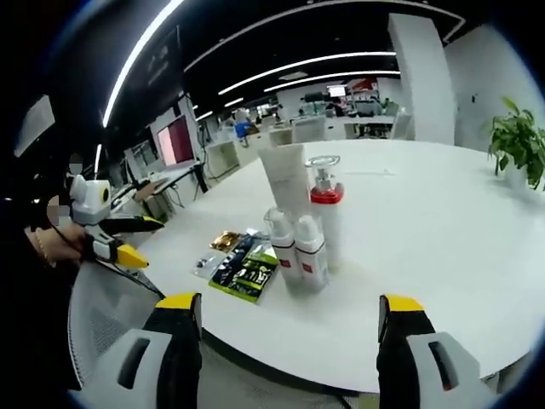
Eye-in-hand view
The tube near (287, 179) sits 0.221 m from the camera.
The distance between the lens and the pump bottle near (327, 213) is 0.210 m.
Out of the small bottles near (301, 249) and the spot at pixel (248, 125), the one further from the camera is the spot at pixel (248, 125).
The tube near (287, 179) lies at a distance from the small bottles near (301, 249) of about 0.087 m.
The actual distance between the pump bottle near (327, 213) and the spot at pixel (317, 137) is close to 1.974 m.
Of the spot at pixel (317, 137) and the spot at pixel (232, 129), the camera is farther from the spot at pixel (232, 129).
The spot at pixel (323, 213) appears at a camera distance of 0.212 m.
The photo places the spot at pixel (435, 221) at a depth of 0.275 m.
